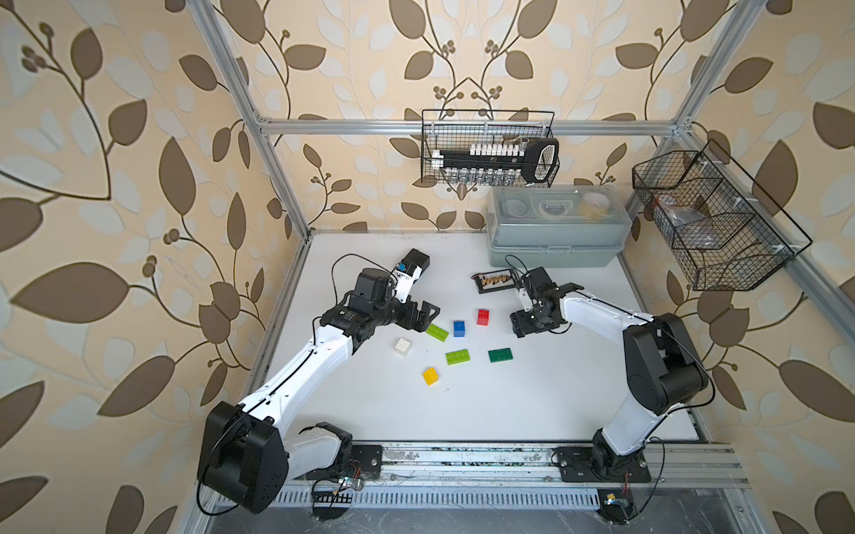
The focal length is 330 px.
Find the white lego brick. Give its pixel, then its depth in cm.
(402, 346), 90.4 cm
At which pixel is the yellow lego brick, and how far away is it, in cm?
(430, 374), 86.8 cm
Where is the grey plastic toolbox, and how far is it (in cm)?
(527, 225), 96.0 cm
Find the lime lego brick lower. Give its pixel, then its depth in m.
(457, 357), 0.916 m
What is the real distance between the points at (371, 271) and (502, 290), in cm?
52.3
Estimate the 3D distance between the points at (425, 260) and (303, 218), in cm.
50.2
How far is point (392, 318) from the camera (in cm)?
69.4
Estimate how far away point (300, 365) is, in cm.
48.7
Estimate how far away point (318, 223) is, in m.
1.245
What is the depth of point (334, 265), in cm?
67.1
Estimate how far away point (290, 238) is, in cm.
118.9
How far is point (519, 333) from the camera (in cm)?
87.0
